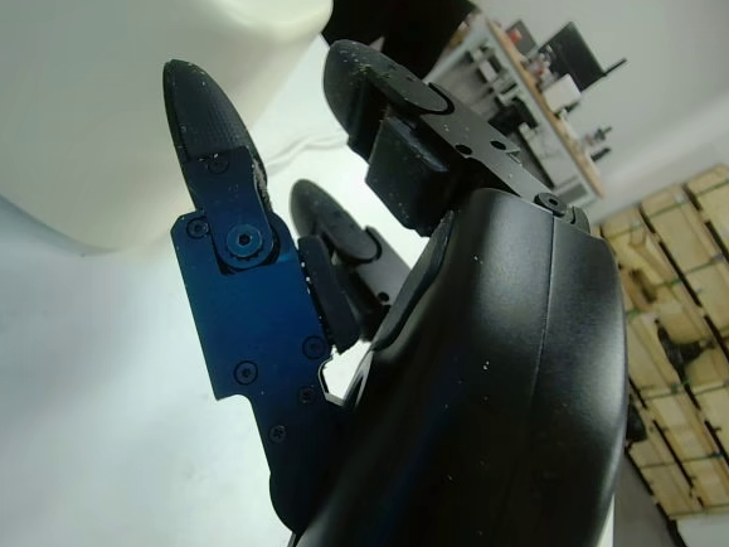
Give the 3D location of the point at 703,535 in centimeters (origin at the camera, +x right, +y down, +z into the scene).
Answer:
(247.6, 190.8, 267.6)

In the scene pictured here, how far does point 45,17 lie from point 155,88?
0.126 feet

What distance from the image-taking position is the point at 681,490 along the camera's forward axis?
272.0 centimetres

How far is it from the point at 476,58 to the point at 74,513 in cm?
360.8

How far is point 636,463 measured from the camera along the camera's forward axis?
9.504 ft

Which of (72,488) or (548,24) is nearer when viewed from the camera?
(72,488)

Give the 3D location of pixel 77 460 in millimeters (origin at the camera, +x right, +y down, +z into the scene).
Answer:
(-122, 80, 156)

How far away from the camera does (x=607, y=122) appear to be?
2943mm

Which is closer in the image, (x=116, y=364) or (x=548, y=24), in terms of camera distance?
(x=116, y=364)

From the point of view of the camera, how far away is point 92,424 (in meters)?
0.166

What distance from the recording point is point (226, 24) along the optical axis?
11.7 cm

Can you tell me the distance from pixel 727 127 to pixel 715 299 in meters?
1.201

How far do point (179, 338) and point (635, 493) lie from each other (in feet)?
12.393

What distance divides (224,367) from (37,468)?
0.142 meters

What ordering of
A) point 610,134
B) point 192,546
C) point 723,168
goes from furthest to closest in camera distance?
point 610,134 > point 723,168 > point 192,546

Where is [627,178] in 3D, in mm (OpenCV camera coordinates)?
(2009, -725, 2925)

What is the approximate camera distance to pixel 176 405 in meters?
0.198

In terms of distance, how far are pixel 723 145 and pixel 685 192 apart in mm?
514

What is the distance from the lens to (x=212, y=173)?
0.078m

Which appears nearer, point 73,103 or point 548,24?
point 73,103

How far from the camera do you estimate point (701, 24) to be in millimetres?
2574

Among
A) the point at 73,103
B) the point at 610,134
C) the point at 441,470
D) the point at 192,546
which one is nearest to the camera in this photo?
the point at 441,470

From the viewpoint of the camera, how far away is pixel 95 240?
0.184m
